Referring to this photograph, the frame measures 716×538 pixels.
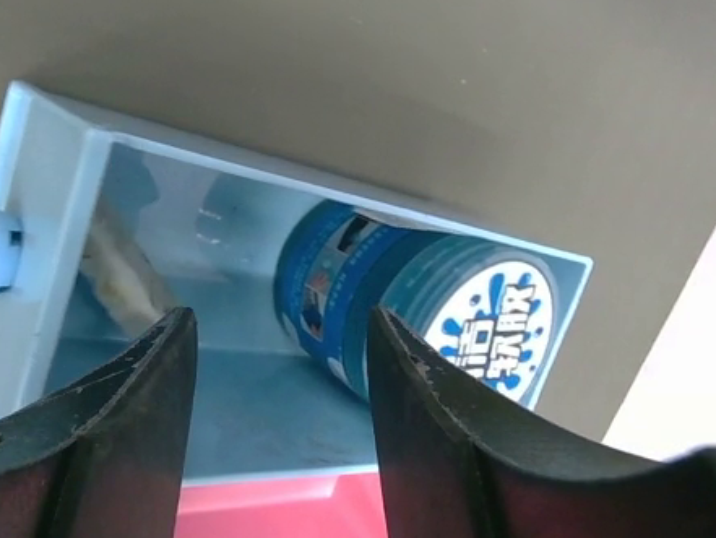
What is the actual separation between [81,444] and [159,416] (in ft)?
0.106

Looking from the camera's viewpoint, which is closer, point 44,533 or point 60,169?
point 44,533

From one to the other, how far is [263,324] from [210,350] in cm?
2.2

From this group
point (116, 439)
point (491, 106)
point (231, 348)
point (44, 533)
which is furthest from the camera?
point (491, 106)

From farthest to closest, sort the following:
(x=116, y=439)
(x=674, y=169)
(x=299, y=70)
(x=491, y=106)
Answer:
1. (x=674, y=169)
2. (x=491, y=106)
3. (x=299, y=70)
4. (x=116, y=439)

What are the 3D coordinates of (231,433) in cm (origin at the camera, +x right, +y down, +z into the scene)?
(-3.4, 4.4, 16.9)

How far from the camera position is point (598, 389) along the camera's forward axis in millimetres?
416

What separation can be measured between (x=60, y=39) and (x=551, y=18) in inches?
7.49

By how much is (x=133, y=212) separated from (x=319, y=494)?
163 mm

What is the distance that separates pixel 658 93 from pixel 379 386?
26.2 centimetres

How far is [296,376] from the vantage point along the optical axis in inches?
8.75

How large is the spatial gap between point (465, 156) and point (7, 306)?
0.603 feet

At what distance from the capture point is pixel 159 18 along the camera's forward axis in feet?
0.552

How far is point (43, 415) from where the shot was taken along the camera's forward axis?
0.083m

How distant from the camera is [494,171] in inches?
10.86

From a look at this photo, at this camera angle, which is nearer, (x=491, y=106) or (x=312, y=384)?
(x=312, y=384)

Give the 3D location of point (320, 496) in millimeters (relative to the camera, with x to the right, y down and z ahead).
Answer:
(-17, 101, 286)

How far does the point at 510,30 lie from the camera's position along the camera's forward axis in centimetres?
24.8

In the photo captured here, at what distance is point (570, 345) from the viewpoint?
14.73 inches

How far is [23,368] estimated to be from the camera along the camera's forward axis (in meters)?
0.111

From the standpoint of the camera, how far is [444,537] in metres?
0.082

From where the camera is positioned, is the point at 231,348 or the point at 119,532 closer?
the point at 119,532

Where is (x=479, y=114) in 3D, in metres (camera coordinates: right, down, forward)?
(0.048, -0.062, 0.257)
